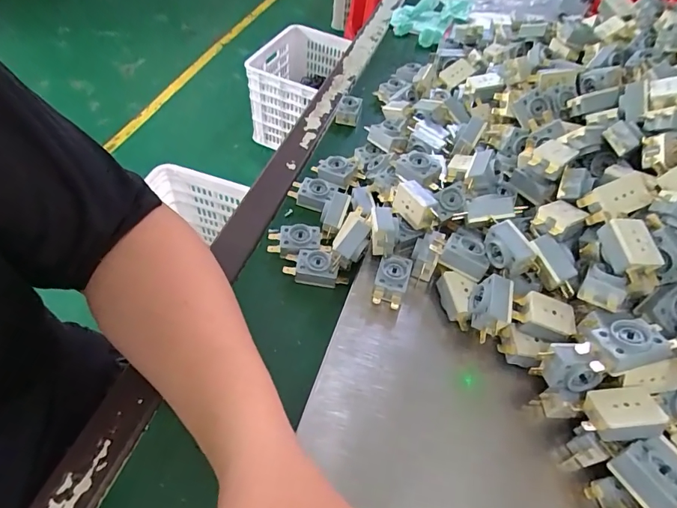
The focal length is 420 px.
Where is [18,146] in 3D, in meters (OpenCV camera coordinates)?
(-0.178, -0.060, 0.235)

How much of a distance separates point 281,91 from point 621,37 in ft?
3.992

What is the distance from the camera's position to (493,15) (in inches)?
27.83

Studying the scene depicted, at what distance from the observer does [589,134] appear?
361 mm

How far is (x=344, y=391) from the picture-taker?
0.982ft

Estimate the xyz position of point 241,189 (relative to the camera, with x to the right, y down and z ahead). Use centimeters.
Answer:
(-25.5, -16.8, 111.1)

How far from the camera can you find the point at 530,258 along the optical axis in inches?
12.20

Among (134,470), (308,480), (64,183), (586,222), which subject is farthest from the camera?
(586,222)

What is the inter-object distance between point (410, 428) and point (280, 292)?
15.7cm

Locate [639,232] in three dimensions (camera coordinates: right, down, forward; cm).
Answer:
(21.3, -1.5, 29.8)

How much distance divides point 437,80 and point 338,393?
0.405 metres

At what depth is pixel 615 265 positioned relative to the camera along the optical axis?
29.7 centimetres

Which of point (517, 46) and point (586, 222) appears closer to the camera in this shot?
point (586, 222)

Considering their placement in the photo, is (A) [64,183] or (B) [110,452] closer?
(A) [64,183]

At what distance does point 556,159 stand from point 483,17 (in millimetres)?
500

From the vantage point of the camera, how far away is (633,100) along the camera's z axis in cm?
37.8

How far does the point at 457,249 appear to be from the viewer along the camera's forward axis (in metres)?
0.337

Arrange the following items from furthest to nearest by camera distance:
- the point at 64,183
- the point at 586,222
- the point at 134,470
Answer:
the point at 586,222 > the point at 134,470 > the point at 64,183

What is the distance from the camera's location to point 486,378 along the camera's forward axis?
0.332 meters

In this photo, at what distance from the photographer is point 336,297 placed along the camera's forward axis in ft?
1.213

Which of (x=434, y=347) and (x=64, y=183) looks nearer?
(x=64, y=183)

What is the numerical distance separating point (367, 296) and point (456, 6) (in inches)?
23.12
